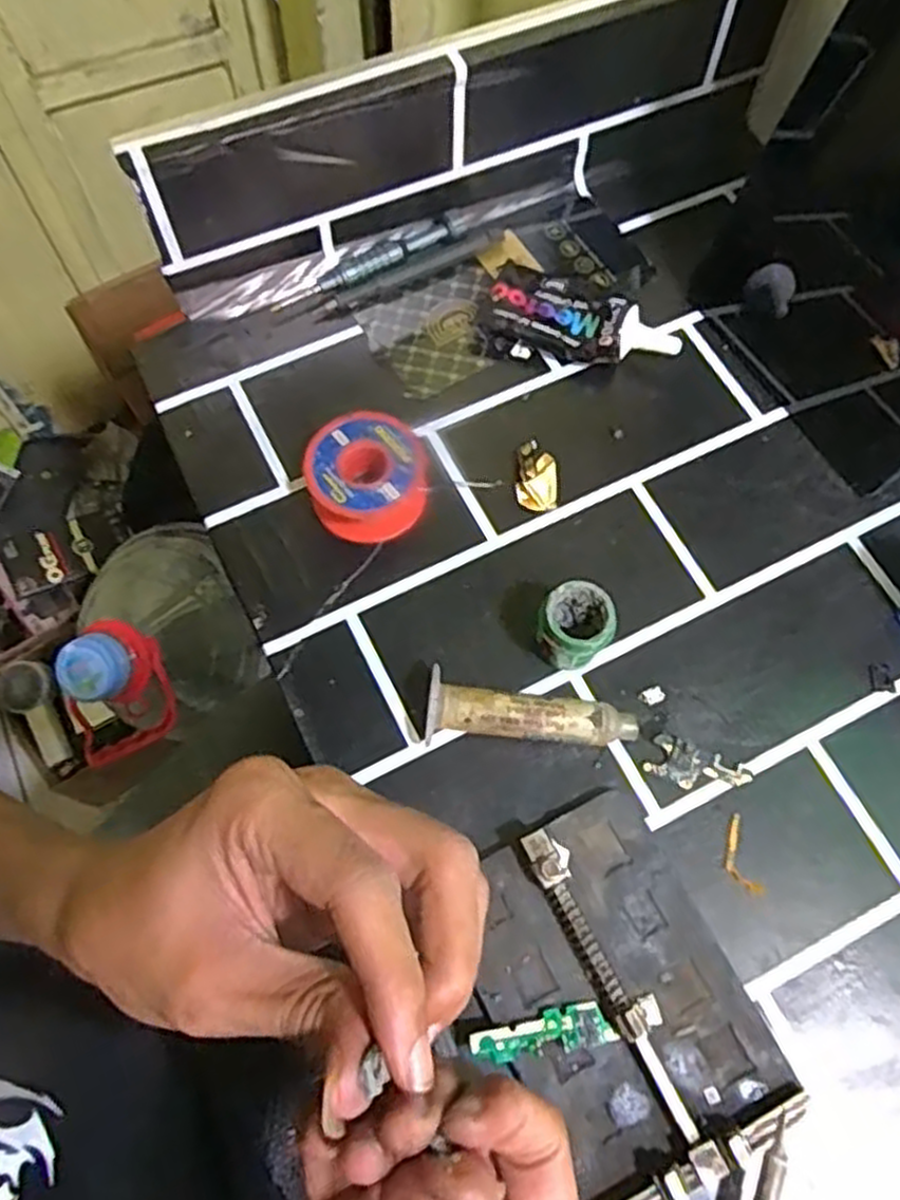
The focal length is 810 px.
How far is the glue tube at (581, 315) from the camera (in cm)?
41.4
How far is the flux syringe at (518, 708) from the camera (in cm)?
34.0
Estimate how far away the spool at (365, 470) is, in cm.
37.6
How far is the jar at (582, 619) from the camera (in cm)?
34.5
